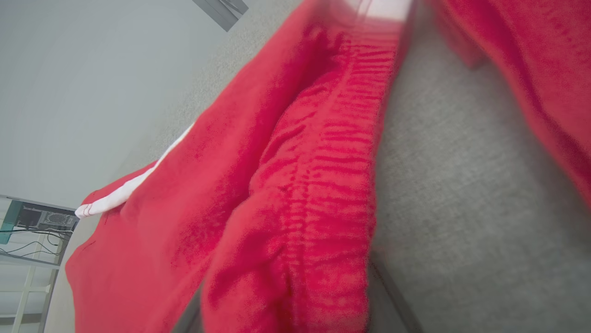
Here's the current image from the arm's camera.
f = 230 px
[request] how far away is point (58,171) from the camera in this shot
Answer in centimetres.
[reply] 68.7 cm.
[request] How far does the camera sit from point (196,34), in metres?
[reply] 0.479 m.
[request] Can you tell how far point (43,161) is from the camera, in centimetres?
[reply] 63.9 cm.
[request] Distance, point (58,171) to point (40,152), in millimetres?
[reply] 95 mm.
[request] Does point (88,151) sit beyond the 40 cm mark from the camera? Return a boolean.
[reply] True
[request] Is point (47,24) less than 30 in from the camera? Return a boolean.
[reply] True
